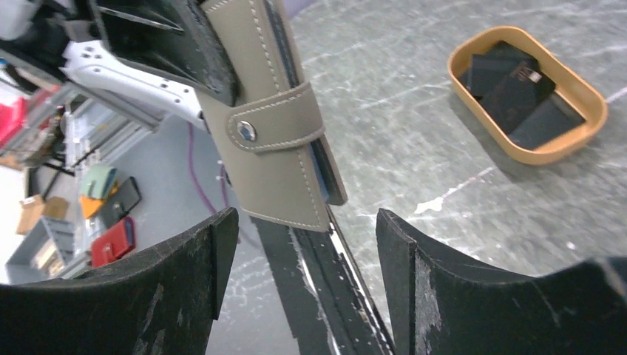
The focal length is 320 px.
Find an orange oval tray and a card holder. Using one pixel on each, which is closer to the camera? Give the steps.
Orange oval tray: at (468, 54), depth ≈ 44.1 cm
Card holder: at (268, 140), depth ≈ 13.6 cm
Compare the depths: 13.6 < 44.1
Closer: card holder
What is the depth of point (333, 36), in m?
0.61
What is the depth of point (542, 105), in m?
0.40
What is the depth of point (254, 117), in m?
0.13
